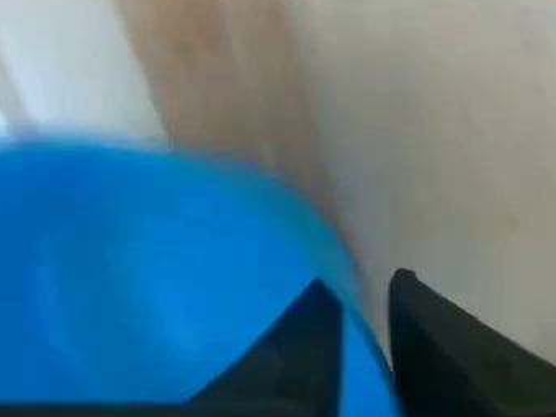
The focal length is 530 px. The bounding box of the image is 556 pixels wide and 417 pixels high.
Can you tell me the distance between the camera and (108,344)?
0.503 feet

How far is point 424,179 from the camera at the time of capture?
12.2cm

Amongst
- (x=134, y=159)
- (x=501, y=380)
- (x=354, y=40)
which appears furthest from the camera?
(x=134, y=159)

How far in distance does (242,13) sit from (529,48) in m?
0.063

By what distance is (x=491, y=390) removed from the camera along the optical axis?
6.0 centimetres

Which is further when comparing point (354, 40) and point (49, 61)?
point (49, 61)

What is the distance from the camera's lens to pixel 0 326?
5.70 inches

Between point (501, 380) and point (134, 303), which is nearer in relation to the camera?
point (501, 380)

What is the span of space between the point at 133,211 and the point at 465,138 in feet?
0.277

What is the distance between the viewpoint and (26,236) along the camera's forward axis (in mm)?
144

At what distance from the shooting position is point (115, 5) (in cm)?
12.8

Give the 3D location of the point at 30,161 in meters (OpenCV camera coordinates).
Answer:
(-0.062, -0.012, 0.137)

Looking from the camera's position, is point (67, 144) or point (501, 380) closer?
point (501, 380)

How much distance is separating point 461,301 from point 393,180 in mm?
36

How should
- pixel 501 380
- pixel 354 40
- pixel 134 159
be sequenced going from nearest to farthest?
pixel 501 380
pixel 354 40
pixel 134 159

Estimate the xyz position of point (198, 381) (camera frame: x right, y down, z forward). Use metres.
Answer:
(-0.022, 0.048, 0.151)

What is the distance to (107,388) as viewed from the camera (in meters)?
0.155

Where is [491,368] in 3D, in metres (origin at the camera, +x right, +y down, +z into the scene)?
(0.026, 0.020, 0.064)

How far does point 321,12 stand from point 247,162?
40 mm

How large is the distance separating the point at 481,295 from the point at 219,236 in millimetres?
67

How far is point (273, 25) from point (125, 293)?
3.22 inches

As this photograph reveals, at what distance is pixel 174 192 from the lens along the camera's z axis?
13.6cm

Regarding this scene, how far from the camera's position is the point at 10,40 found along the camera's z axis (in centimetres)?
13.9
